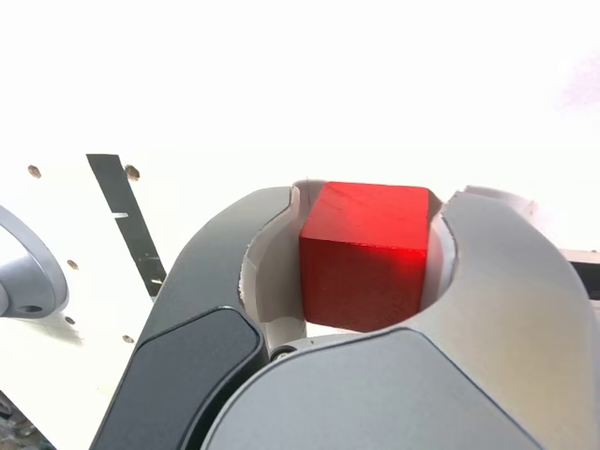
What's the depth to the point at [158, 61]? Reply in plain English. The photo places the point at [158, 61] at a depth of 14.2 cm.
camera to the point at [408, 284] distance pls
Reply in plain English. The camera sees the point at [408, 284] at a depth of 11.1 cm.
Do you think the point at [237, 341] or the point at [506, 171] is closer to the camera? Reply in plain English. Weighing the point at [237, 341] against the point at [506, 171] for camera distance, the nearer is the point at [237, 341].
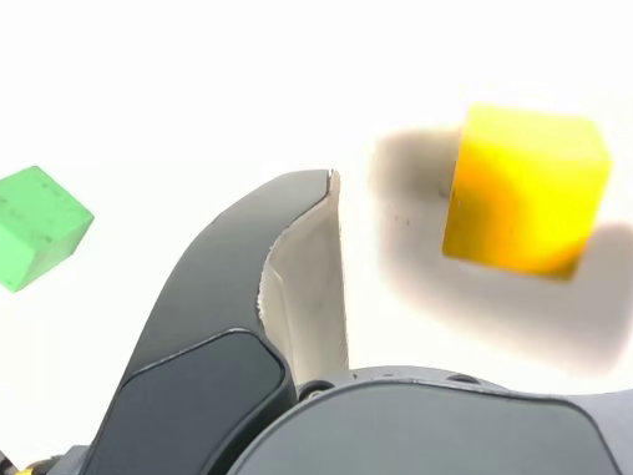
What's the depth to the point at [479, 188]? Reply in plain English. The photo places the point at [479, 188] at a depth of 13.8 cm.
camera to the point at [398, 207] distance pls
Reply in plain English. The camera sees the point at [398, 207] at a depth of 19.6 cm.
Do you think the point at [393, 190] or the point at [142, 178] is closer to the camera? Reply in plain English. Weighing the point at [393, 190] against the point at [142, 178] for camera distance, the nearer is the point at [393, 190].
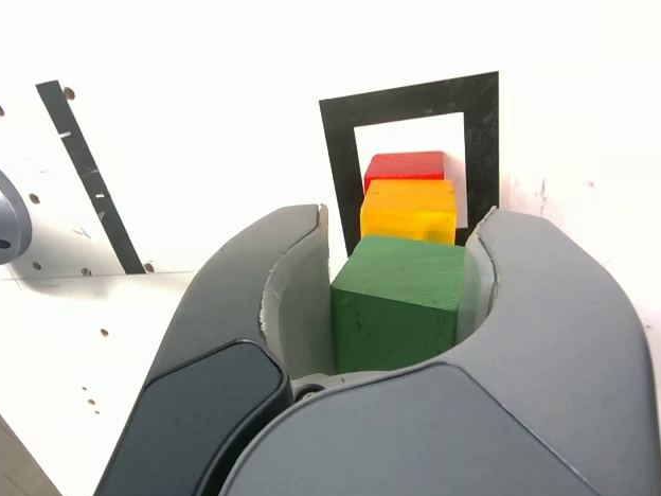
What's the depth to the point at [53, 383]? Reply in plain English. The photo places the point at [53, 383] at a depth of 44.1 cm.
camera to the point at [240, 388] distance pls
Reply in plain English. The camera sees the point at [240, 388] at a depth of 6.7 cm.
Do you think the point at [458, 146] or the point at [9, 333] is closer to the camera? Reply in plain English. Weighing the point at [458, 146] against the point at [9, 333] for camera distance, the nearer is the point at [458, 146].
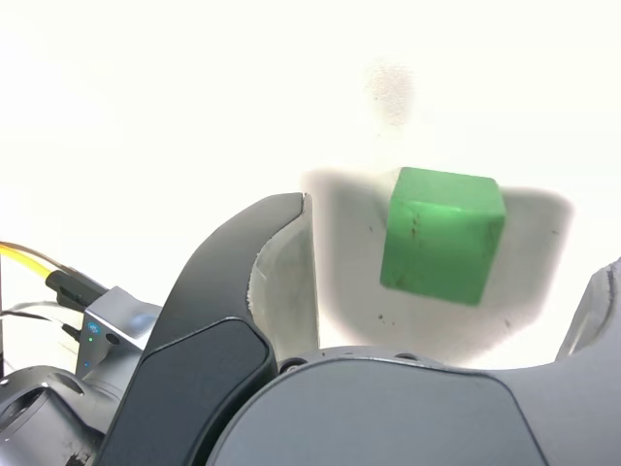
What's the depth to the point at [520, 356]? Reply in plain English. The photo places the point at [520, 356] at a depth of 19.8 cm.
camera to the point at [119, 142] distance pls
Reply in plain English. The camera sees the point at [119, 142] at a depth of 21.8 cm.
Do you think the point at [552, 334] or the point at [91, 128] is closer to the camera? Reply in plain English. Weighing the point at [552, 334] against the point at [91, 128] for camera distance, the nearer is the point at [552, 334].
